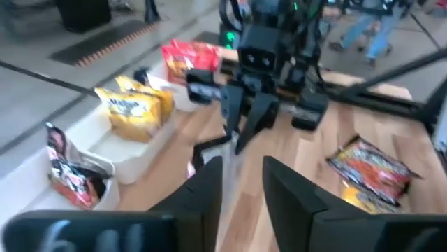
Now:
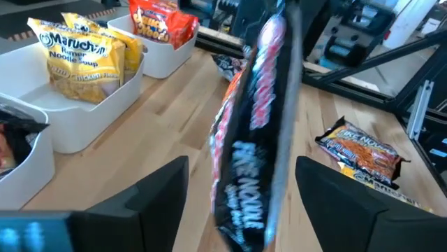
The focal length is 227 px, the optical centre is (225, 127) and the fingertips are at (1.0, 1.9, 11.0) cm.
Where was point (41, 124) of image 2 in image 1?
[111, 175]
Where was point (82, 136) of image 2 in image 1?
[136, 172]
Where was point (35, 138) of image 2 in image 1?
[108, 182]
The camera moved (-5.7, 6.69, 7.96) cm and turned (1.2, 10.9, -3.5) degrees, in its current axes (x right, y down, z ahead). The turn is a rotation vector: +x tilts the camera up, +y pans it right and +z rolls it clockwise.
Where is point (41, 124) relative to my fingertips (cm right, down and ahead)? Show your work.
In image 1: (111, 175)
Lens distortion: small
Corrected for the turn = (111, 175) rotated by (-1.2, -10.9, 3.5) degrees = (46, 177)
Parallax in y = 177 - 124 = 53 px
Pixels from centre = 177 - 127 = 50 px
Depth = (focal length * move down - pixels from centre * move ahead) / parallax = (227 * 6.69 - 50 * 7.96) / 53 = (1518.63 - 398) / 53 = 1120.63 / 53 = 21.1 cm
Right of the camera: about -17.3 cm
Down from the camera: about -0.3 cm
Offset = (right, down, depth) - fingertips = (-17.3, -0.3, 21.1) - (1.0, 1.9, 11.0) = (-18.3, -2.2, 10.1) cm
Would the fingertips close on that exact spot? no
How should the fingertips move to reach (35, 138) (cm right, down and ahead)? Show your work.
In image 1: (108, 182)
Lens distortion: small
Corrected for the turn = (108, 182) rotated by (-1.2, -10.9, 3.5) degrees = (42, 185)
Parallax in y = 185 - 138 = 47 px
Pixels from centre = 185 - 127 = 58 px
Depth = (focal length * move down - pixels from centre * move ahead) / parallax = (227 * 6.69 - 58 * 7.96) / 47 = (1518.63 - 461.68) / 47 = 1056.95 / 47 = 22.5 cm
Right of the camera: about -19.1 cm
Down from the camera: about 1.0 cm
Offset = (right, down, depth) - fingertips = (-19.1, 1.0, 22.5) - (1.0, 1.9, 11.0) = (-20.1, -0.9, 11.5) cm
Would the fingertips close on that exact spot? no
